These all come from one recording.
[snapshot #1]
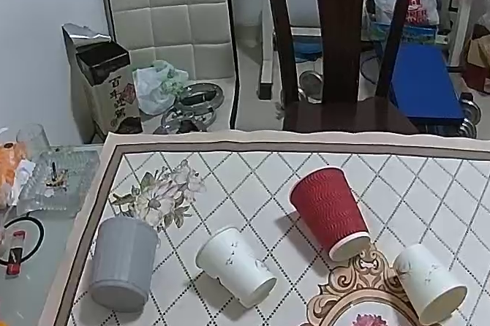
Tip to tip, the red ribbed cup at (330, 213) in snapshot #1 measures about 0.130 m.
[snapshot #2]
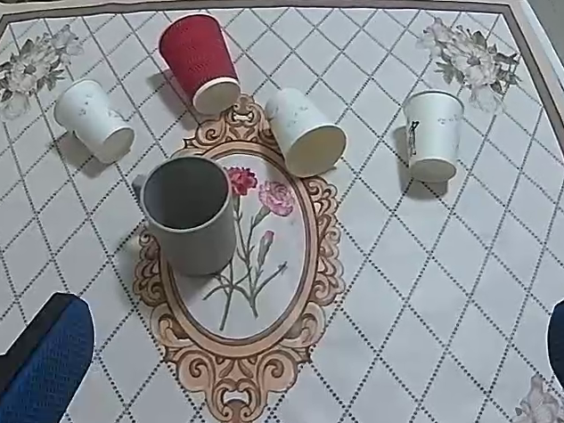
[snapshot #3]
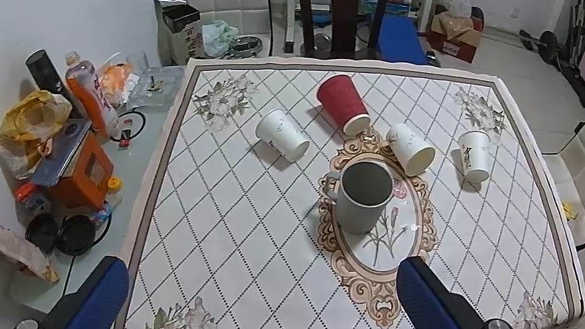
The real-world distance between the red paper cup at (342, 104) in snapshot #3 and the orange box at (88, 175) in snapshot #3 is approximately 0.515 m.
